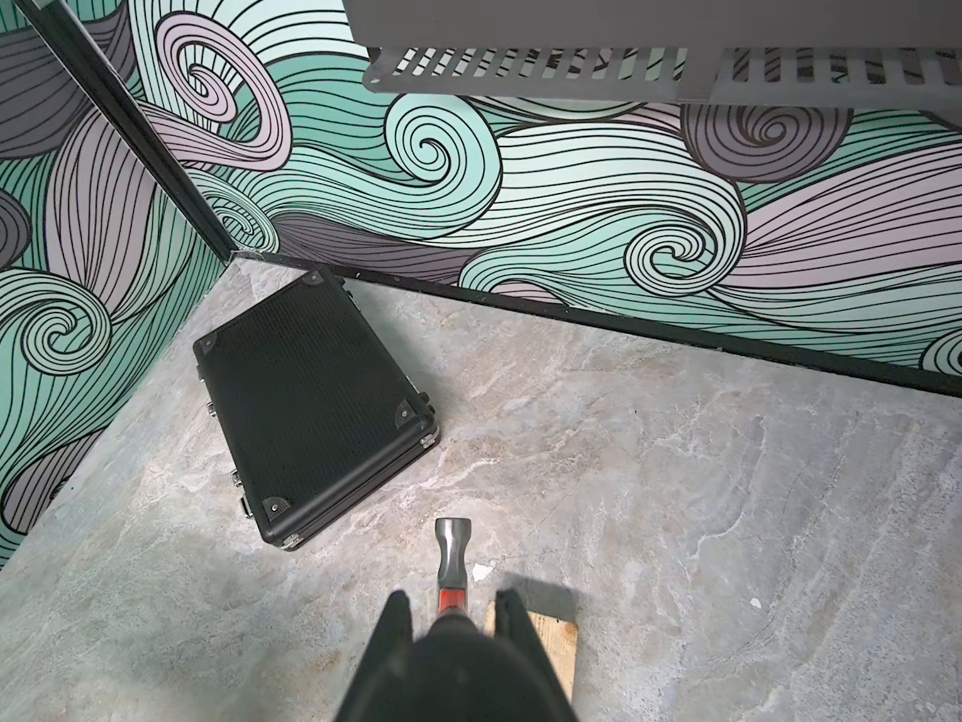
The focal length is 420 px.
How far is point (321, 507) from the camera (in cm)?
43.8
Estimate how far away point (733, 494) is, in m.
0.433
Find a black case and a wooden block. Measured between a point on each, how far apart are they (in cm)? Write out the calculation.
Black case: pixel (324, 417), depth ≈ 48.0 cm
Wooden block: pixel (559, 633), depth ≈ 35.9 cm
Difference in the image plane ≈ 28.2 cm
Depth difference = 48.0 - 35.9 = 12.1 cm
Total distance = √(difference in the image plane² + depth difference²) = √(28.2² + 12.1²) = 30.7 cm
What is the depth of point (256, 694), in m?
0.407
